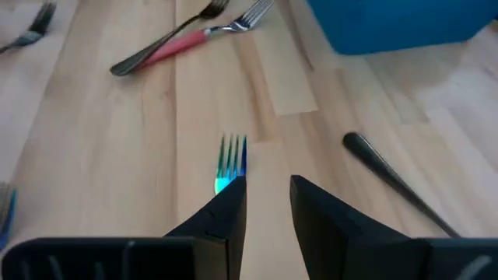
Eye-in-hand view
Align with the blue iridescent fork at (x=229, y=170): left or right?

Left

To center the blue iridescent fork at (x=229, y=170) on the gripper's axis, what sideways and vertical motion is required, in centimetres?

Left: 2.5 cm / down: 3.9 cm

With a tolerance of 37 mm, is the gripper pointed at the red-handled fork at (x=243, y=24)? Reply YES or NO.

NO

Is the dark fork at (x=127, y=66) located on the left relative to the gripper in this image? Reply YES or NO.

YES

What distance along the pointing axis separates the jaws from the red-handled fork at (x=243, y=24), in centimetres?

24.3 cm

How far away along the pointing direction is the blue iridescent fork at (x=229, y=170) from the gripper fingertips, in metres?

0.089 m

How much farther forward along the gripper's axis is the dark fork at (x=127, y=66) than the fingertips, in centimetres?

17.8 cm

